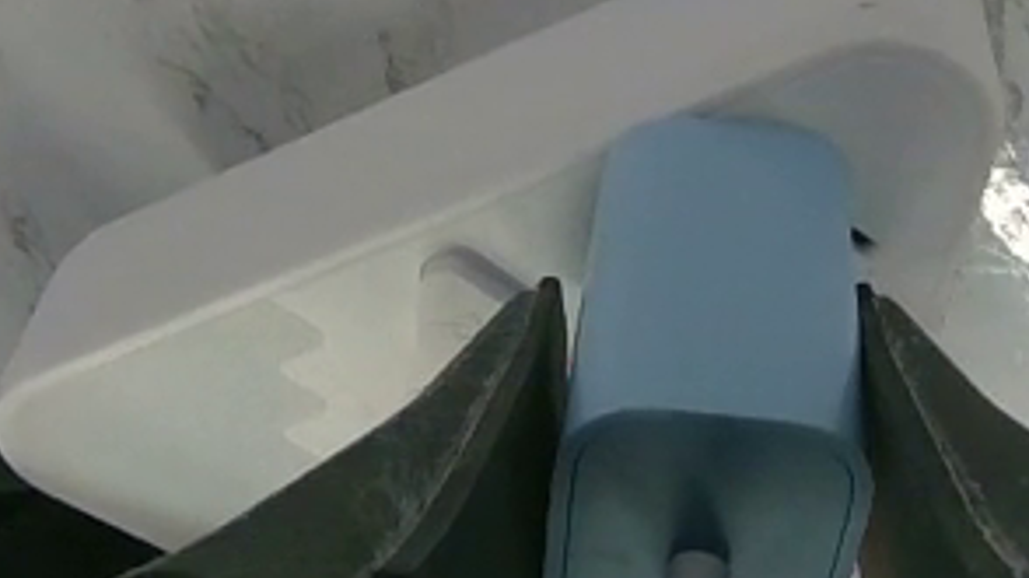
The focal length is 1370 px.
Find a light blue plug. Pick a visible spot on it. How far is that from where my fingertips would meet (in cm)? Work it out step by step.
Where the fingertips would meet: pixel (704, 328), depth ~ 14.9 cm
Light blue plug: pixel (715, 352), depth ~ 12.2 cm
Forward = object depth - fingertip depth = 12.2 - 14.9 = -2.7 cm
Right of the fingertips ~ 0.1 cm
Down from the fingertips ~ -0.1 cm
Distance = sqrt(forward**2 + right**2 + down**2) = sqrt((-2.7)**2 + 0.1**2 + (-0.1)**2) = 2.7 cm
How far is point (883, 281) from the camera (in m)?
0.16
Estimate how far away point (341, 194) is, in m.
0.17
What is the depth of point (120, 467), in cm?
17.9
